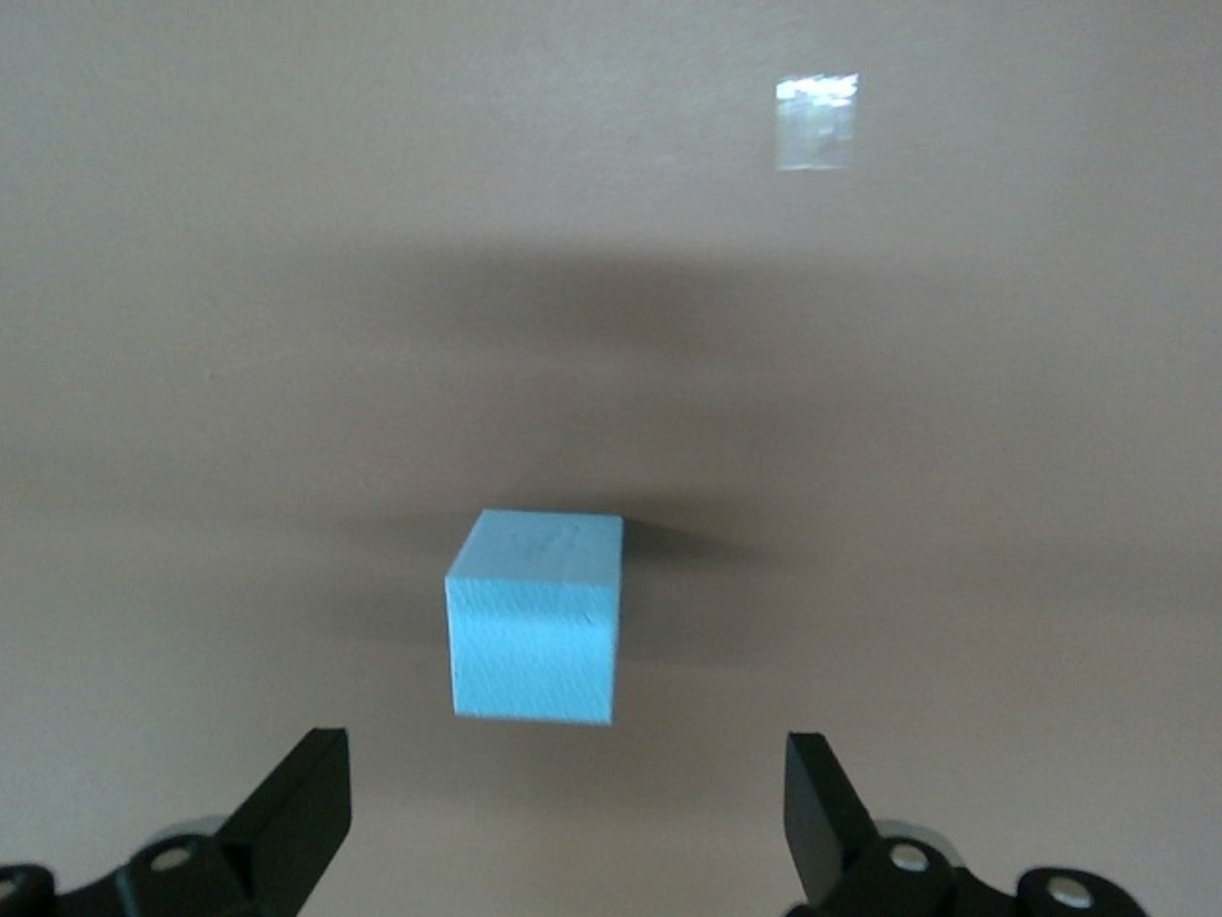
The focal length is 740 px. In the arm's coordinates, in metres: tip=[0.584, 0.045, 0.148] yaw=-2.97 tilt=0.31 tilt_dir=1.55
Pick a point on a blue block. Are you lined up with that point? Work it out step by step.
Blue block: at (537, 616)
Where the gripper would land: (613, 473)
Gap right in the image ≈ -0.022 m
Gap up in the image ≈ -0.020 m
Image right, in the arm's axes = (cos(yaw), sin(yaw)) = (cos(-2.97), sin(-2.97)) = (-0.985, -0.171)
Image up, in the arm's axes = (-sin(yaw), cos(yaw)) = (0.171, -0.985)
Move = gap right × image right + gap up × image up = -0.022 × (-0.985, -0.171) + (-0.020) × (0.171, -0.985) = (0.018, 0.023) m
Target = tip + move = (0.584, 0.045) + (0.018, 0.023) = (0.602, 0.068) m
Distance to move = √(0.018² + 0.023²) = 0.029 m
Lined up (within 0.02 m)? 0.029 ≥ 0.02, so no
